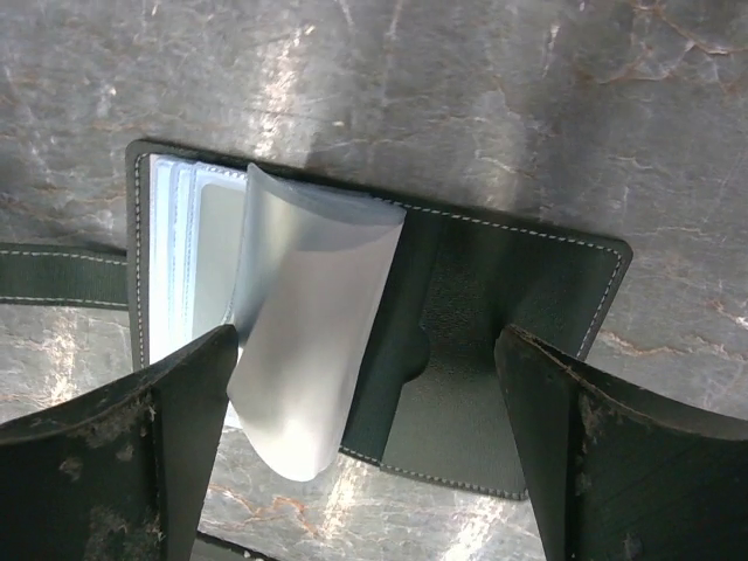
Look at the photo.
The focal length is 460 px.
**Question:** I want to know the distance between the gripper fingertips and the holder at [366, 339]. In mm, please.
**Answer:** 3 mm

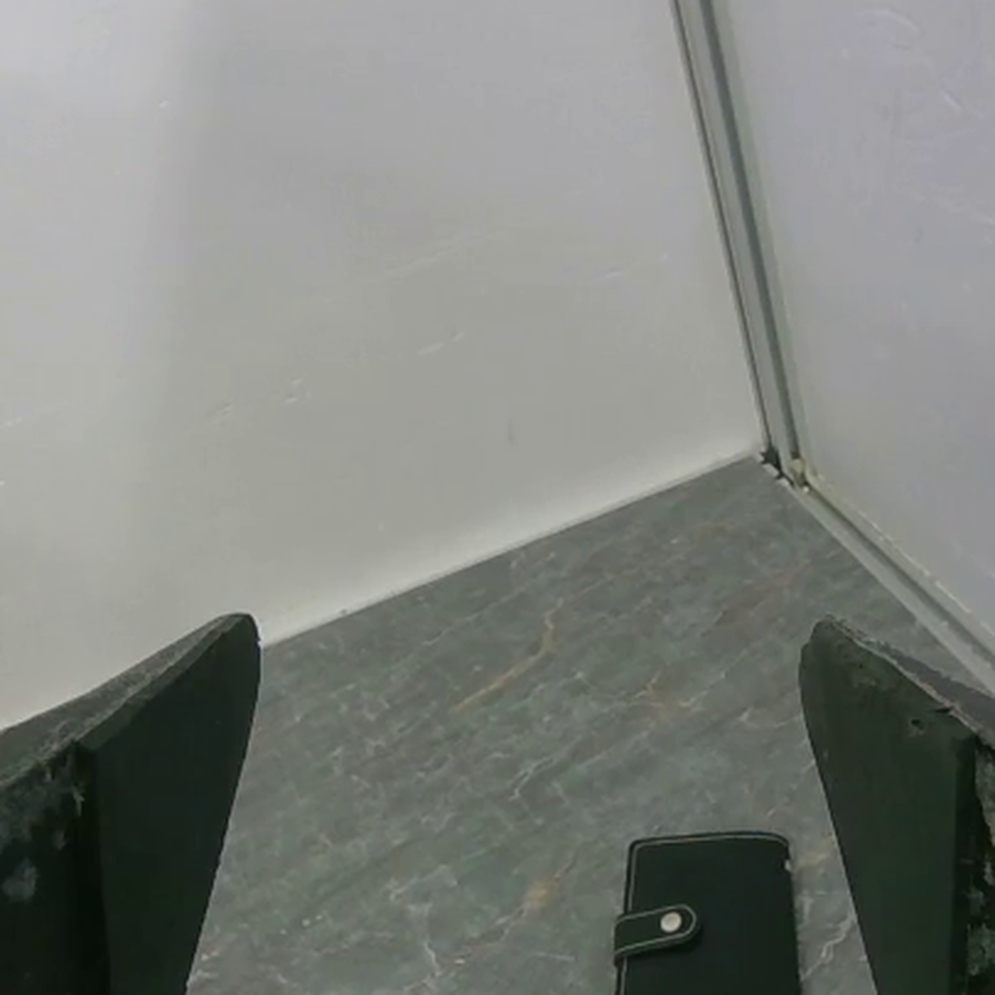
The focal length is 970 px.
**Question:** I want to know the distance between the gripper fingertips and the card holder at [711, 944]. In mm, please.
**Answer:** 333 mm

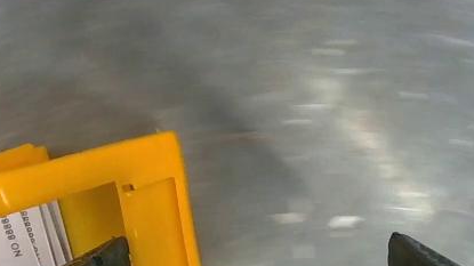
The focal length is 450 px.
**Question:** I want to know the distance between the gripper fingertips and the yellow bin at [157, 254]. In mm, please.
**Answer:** 33 mm

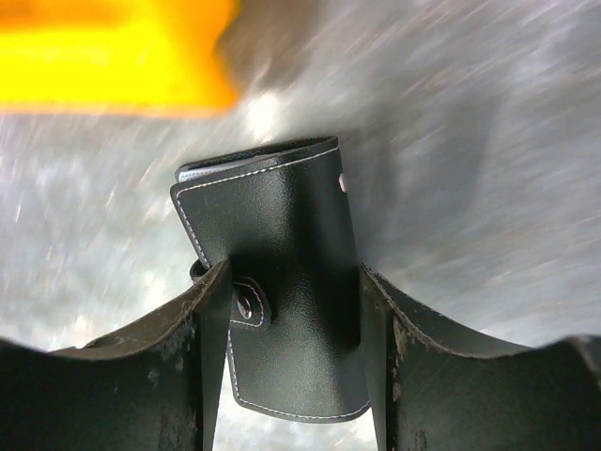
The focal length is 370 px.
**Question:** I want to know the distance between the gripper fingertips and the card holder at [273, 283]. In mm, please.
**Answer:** 13 mm

